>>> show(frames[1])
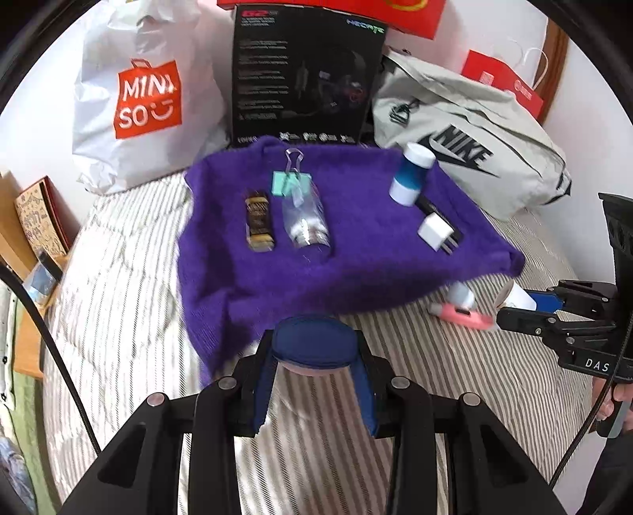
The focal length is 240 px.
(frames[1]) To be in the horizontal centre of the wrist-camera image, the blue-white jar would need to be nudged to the left.
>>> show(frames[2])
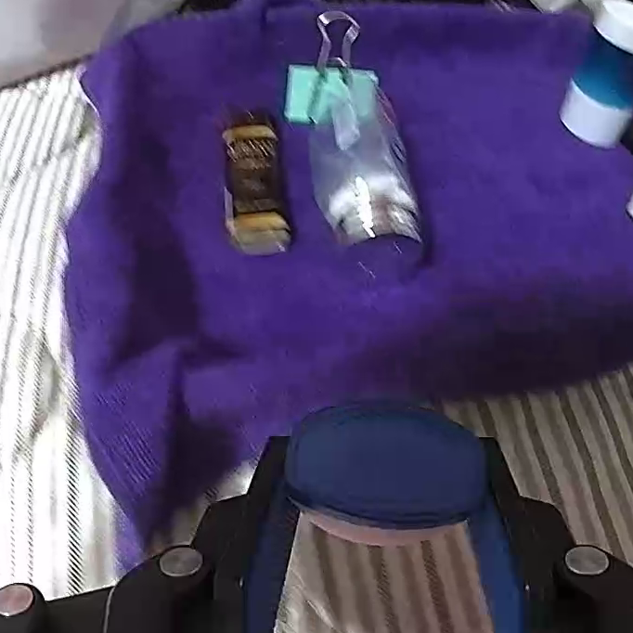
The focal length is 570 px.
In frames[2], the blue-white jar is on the right.
